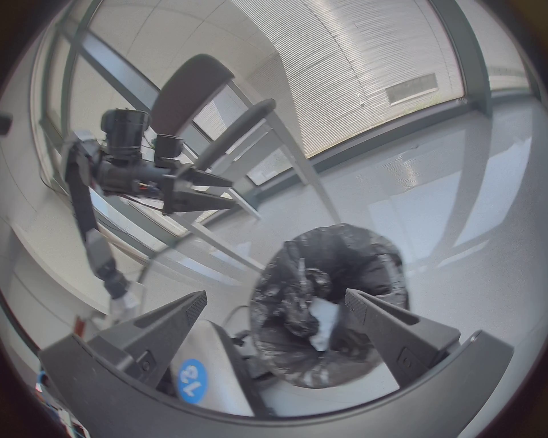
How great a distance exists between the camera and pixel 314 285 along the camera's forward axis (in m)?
0.212

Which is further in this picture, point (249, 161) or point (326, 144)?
point (326, 144)

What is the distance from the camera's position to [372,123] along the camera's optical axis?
57.6cm

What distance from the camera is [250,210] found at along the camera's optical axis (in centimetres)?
81.2

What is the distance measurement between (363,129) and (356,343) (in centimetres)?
85.3

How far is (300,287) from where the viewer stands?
0.220 m

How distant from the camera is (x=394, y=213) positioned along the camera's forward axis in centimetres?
38.8

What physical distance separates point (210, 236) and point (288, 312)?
0.321m

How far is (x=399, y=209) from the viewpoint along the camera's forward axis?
38.2cm

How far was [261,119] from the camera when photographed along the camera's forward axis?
0.244m

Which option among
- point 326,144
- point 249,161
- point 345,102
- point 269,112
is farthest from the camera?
point 326,144

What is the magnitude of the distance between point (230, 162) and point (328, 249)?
26.7 centimetres

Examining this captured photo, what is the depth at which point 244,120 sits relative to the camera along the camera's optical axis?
23.8cm

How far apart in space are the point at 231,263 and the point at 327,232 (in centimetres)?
65.5

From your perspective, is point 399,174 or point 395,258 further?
point 399,174

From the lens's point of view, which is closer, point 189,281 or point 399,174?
point 399,174

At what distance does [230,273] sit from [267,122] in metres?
0.684

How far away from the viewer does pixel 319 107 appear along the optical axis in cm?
59.1

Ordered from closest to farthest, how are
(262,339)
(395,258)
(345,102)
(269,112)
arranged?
1. (395,258)
2. (262,339)
3. (269,112)
4. (345,102)

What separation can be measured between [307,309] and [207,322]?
27.8 cm

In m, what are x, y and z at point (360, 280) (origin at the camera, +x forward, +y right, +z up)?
(0.174, 0.119, -0.084)

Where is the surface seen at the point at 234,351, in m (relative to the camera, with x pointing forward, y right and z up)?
(0.255, -0.088, -0.298)

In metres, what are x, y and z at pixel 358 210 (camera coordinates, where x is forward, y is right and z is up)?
(0.487, 0.305, 0.030)
